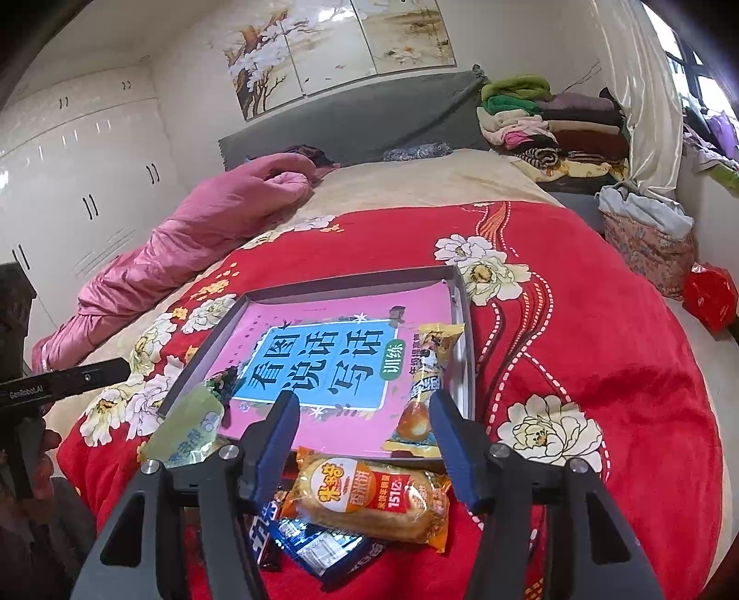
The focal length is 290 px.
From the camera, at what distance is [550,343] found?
21.3cm

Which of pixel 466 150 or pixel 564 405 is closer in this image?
pixel 564 405

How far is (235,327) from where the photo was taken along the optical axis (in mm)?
369

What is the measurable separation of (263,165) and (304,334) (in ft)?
3.54

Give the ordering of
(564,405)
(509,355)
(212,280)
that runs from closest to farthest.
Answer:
(564,405), (509,355), (212,280)

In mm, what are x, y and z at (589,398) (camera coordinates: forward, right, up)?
(172, 181, -61)

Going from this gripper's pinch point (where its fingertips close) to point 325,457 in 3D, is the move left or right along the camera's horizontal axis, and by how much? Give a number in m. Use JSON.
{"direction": "left", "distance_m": 0.026}

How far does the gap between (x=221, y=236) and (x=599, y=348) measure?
914 mm

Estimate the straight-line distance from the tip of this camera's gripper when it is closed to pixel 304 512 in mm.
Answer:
80

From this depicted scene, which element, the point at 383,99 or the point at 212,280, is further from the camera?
the point at 383,99

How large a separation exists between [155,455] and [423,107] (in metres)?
2.16

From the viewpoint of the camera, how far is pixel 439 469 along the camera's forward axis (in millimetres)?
152

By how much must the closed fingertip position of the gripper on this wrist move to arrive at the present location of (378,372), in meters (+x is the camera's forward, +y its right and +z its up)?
(0.124, 0.010, -0.008)

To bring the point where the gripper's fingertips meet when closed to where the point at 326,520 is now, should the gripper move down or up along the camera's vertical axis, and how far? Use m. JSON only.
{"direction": "down", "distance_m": 0.075}

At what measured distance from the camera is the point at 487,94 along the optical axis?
1177 millimetres

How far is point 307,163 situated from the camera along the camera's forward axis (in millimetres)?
1311

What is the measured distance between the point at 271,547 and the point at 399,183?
1.04 m

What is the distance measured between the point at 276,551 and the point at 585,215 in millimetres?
1659

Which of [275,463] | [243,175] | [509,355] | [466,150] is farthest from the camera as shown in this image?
[466,150]

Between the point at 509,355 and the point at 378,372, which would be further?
the point at 378,372

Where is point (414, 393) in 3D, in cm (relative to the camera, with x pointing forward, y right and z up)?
(18.7, 3.2, -4.8)

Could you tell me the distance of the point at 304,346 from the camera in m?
0.31

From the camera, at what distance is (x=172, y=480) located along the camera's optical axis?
0.06 metres

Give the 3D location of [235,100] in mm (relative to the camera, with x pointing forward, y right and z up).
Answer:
(1740, -1172, 1992)

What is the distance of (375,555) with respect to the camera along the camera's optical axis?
134 mm

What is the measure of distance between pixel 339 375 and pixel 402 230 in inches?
13.53

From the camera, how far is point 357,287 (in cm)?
35.6
